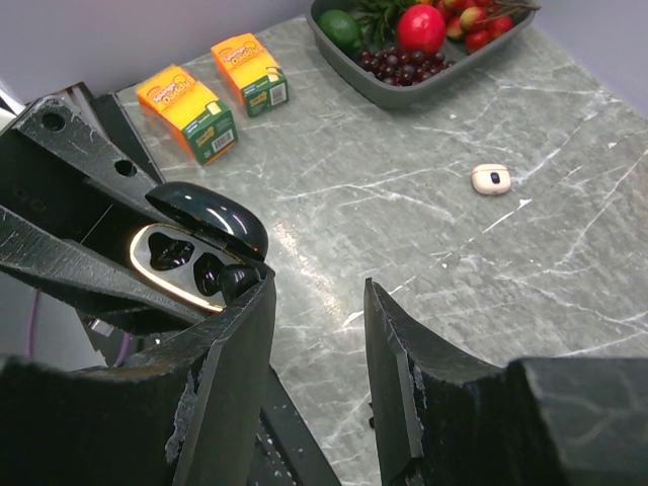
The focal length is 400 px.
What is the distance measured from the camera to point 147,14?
23.75 inches

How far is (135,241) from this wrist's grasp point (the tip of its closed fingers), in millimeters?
76

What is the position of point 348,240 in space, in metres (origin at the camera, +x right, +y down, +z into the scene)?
(0.024, 0.000, 0.540)

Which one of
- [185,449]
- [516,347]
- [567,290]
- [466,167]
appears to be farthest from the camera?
[466,167]

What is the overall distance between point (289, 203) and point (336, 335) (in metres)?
0.196

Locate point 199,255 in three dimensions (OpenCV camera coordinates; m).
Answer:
(-0.053, 0.006, 0.159)

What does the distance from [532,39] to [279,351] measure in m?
0.697

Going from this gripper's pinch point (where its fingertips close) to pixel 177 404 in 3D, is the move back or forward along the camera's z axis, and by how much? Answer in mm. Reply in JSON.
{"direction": "back", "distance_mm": 89}

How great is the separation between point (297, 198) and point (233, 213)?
0.418 metres

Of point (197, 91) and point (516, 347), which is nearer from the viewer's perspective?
point (516, 347)

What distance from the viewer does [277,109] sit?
2.059 feet

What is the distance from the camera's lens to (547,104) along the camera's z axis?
65.2 centimetres

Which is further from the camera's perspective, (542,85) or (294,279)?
(542,85)

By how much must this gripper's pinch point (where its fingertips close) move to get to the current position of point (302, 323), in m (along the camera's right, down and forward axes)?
(-0.031, 0.084, 0.343)

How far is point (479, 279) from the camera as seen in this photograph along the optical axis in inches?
20.58

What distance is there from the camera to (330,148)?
1.972ft

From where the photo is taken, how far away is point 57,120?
17.0 centimetres

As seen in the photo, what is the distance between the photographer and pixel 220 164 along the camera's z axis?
58.3cm

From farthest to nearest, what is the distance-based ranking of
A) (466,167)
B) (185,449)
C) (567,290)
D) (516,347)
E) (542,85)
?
(542,85) → (466,167) → (567,290) → (516,347) → (185,449)

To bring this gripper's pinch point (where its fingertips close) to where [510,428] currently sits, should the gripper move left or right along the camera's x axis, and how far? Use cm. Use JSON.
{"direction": "right", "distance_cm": 2.2}

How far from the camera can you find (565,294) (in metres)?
0.519

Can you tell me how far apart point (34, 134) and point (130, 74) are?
590 millimetres

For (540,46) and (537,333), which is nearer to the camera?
(537,333)

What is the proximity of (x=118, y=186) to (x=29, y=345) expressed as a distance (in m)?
0.420

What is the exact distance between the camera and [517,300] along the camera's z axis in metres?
0.513

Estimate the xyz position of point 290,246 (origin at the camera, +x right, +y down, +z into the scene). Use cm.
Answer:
(-5.5, 0.8, 53.3)

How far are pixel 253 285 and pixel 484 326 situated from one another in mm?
425
